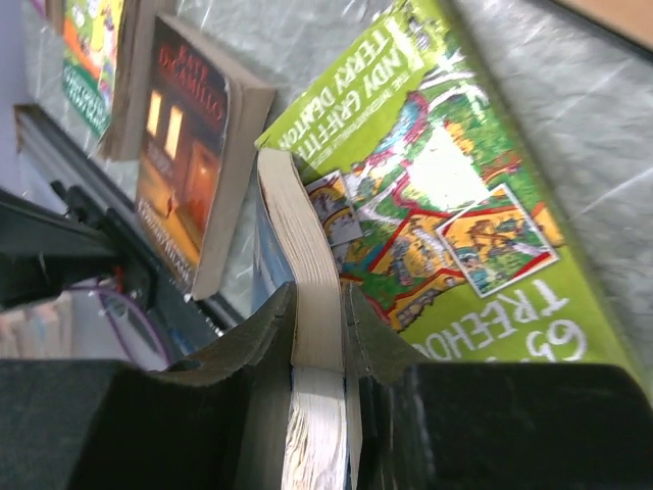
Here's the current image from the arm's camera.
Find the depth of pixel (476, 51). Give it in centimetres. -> Maybe 18.3 centimetres.
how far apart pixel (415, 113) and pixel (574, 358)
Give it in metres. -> 0.126 metres or so.
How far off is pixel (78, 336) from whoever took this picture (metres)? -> Its depth is about 0.675 metres.
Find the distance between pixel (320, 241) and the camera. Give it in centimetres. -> Its depth is about 18.4 centimetres.
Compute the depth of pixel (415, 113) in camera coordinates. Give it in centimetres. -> Its depth is about 18.3 centimetres.
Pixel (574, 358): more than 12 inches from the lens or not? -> no
